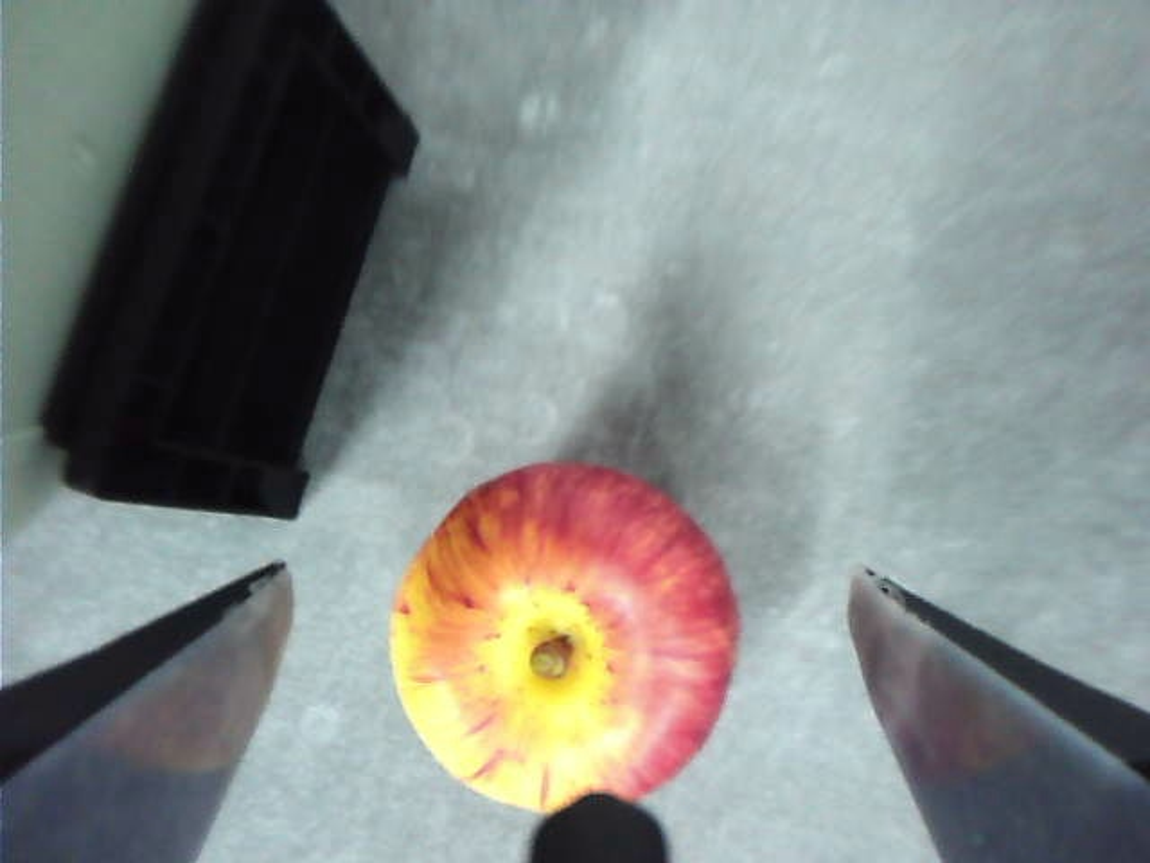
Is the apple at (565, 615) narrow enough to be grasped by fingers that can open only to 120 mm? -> Yes.
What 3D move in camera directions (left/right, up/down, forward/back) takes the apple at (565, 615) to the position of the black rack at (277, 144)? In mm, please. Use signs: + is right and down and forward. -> (-66, -99, 31)
